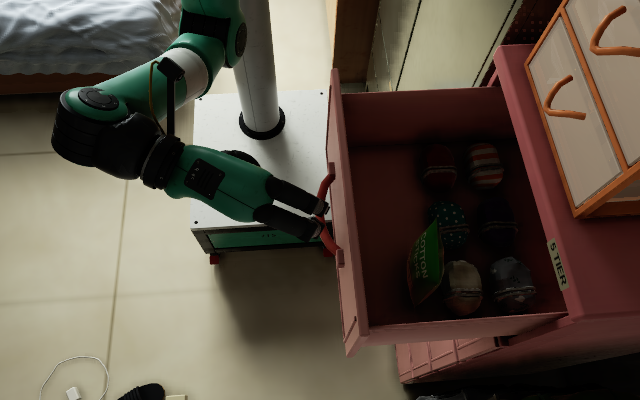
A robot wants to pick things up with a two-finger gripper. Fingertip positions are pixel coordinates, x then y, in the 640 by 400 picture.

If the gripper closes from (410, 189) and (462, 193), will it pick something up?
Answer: No

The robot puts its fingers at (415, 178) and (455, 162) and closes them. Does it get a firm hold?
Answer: Yes

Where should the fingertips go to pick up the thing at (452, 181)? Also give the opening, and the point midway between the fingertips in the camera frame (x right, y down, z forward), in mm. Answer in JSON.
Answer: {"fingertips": [[413, 171], [457, 170]], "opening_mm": 78, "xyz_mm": [202, -50, 821]}

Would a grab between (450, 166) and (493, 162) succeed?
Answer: No

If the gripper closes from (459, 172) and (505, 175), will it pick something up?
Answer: Yes

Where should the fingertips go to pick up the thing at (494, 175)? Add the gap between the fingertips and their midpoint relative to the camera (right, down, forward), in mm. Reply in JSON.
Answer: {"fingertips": [[456, 165], [507, 172]], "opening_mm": 89, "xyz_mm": [284, -54, 825]}

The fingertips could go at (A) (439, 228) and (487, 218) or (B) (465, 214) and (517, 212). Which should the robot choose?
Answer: B

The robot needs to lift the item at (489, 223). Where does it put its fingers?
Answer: [[470, 227], [517, 220]]

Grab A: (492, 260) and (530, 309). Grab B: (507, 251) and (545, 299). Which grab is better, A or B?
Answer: A

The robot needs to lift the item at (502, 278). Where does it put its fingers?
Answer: [[482, 285], [536, 284]]

